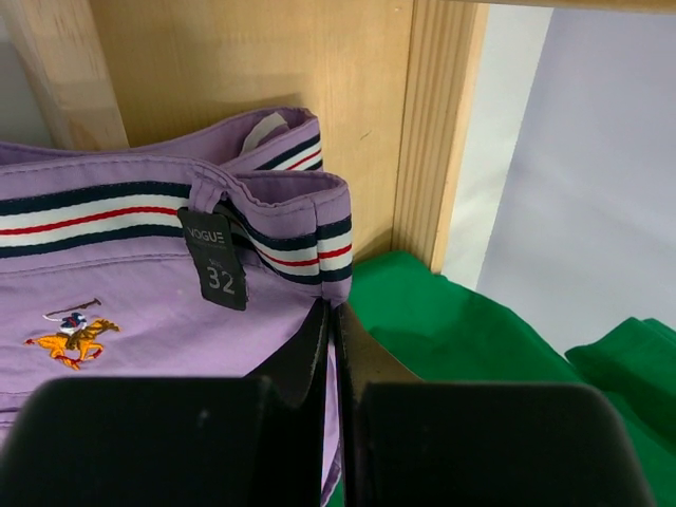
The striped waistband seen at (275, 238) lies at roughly 134 mm from the camera.
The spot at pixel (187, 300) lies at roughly 173 mm from the camera.
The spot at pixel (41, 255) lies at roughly 148 mm from the camera.
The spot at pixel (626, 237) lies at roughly 431 mm from the camera.
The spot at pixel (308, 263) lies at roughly 138 mm from the camera.
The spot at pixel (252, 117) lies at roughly 214 mm from the camera.
